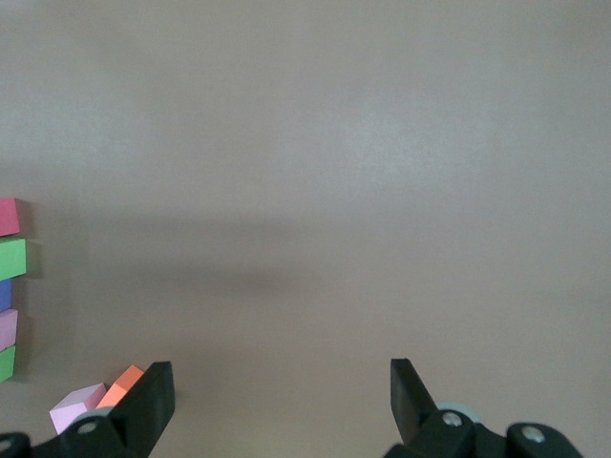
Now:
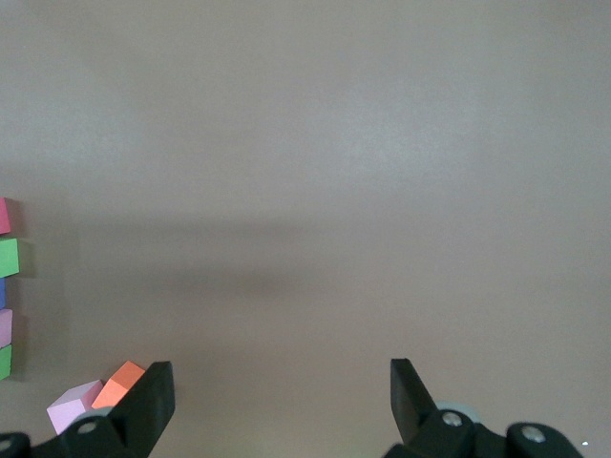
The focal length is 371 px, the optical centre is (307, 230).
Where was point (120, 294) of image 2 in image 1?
[127, 298]
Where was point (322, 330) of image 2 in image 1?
[328, 340]
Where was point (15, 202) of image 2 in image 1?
[25, 203]
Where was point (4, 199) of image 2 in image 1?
[14, 200]
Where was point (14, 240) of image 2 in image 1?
[23, 241]
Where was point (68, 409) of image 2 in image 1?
[71, 412]
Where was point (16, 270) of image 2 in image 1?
[23, 271]
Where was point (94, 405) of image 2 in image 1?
[96, 408]
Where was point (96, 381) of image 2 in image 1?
[100, 384]
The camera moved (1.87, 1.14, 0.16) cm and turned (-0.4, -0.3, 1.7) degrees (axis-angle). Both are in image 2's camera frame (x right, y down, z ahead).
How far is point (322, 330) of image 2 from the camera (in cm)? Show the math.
Match in image 1: (328, 340)
Lens distortion: small
Without the rotation = (328, 340) rotated by (0.4, 0.3, -1.7) degrees = (333, 337)
Shift in x = 333 - 322 = 11 px
Pixels from centre = 333 - 307 = 26 px
Depth = (focal length * move right - pixels from centre * move ahead) / shift = (371 * 1.87 - 26 * 0.16) / 11 = (693.77 - 4.16) / 11 = 689.61 / 11 = 62.7 cm
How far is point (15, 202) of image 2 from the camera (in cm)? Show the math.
Match in image 1: (25, 203)
Lens distortion: small
Without the rotation = (25, 203) rotated by (0.4, 0.3, -1.7) degrees = (27, 209)
Shift in x = 27 - 15 = 12 px
Pixels from centre = 27 - 307 = -280 px
Depth = (focal length * move right - pixels from centre * move ahead) / shift = (371 * 1.87 - (-280) * 0.16) / 12 = (693.77 - (-44.8)) / 12 = 738.57 / 12 = 61.5 cm
